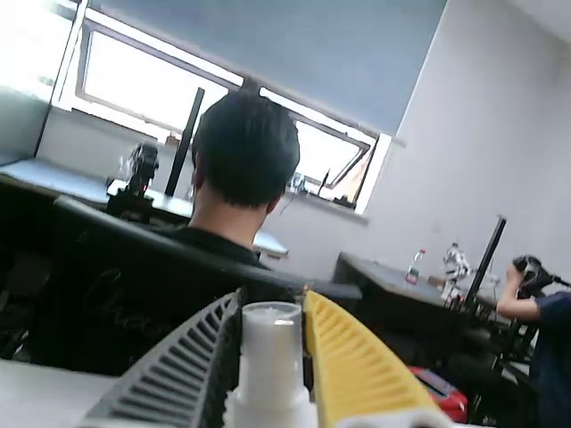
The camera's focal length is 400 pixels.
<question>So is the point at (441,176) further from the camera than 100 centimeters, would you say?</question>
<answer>Yes.</answer>
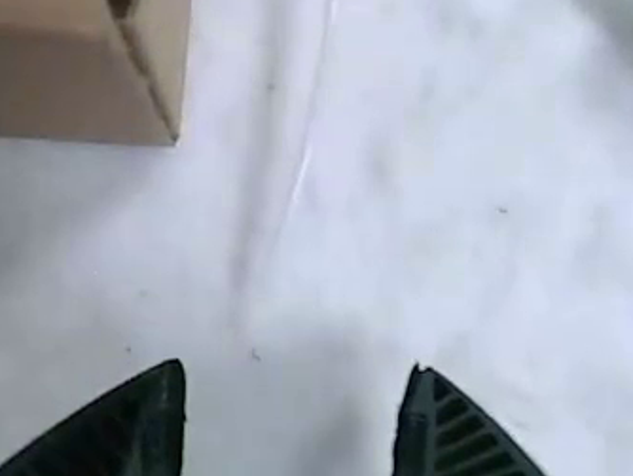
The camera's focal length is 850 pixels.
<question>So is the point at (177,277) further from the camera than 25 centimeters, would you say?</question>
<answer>No.</answer>
